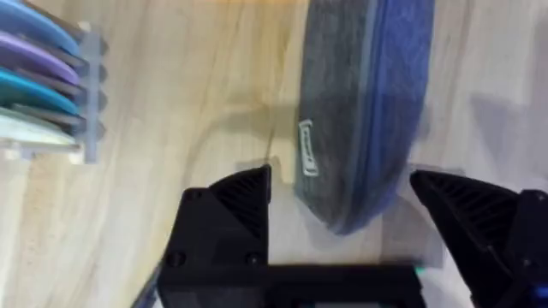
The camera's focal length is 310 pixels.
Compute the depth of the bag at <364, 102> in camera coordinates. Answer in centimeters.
17.8 cm
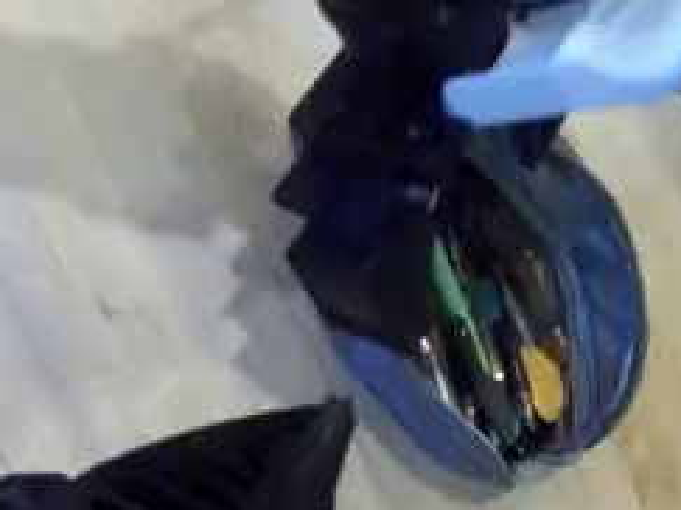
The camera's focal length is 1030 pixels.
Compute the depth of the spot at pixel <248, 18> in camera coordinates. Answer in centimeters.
55.9 cm
